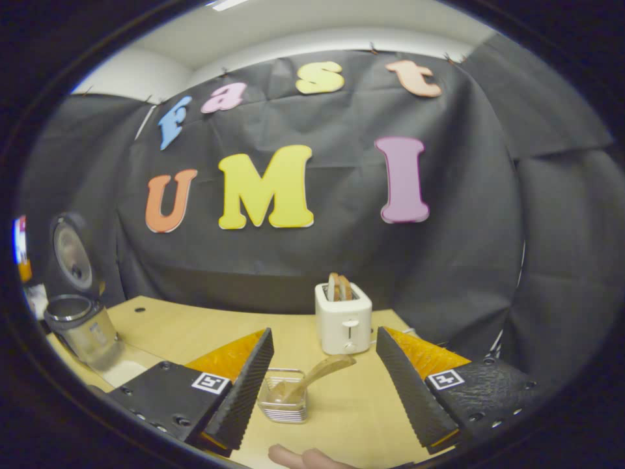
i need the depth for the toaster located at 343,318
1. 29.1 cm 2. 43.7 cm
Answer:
2. 43.7 cm
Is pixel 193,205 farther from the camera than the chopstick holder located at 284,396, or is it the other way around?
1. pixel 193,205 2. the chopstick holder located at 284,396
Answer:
1. pixel 193,205
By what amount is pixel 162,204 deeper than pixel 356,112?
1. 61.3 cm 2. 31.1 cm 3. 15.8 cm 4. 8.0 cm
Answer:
3. 15.8 cm
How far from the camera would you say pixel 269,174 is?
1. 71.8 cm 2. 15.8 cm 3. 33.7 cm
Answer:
1. 71.8 cm
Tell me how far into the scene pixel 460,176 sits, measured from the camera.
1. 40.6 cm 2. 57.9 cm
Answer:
2. 57.9 cm
